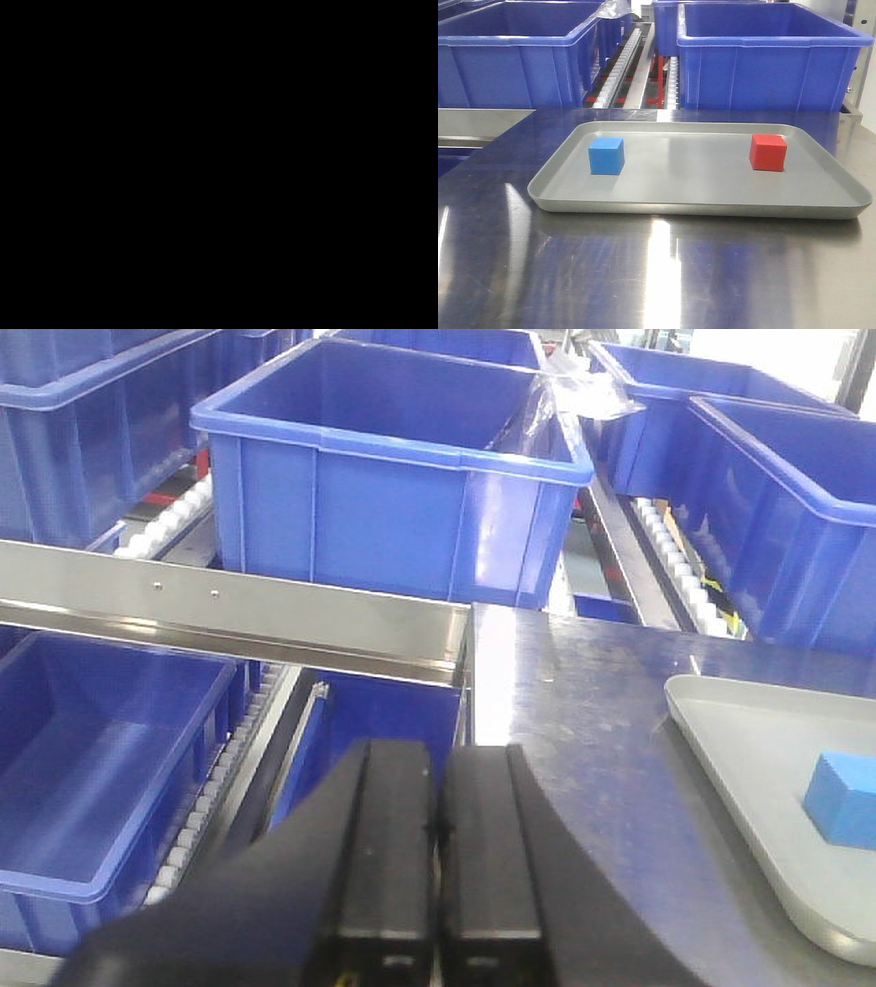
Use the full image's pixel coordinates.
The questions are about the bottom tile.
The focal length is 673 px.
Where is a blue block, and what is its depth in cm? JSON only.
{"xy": [842, 800], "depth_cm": 34.7}
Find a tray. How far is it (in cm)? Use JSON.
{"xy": [725, 741], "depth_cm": 44.4}
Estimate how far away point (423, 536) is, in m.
0.629
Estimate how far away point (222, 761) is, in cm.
103.1
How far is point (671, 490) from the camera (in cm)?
104.8
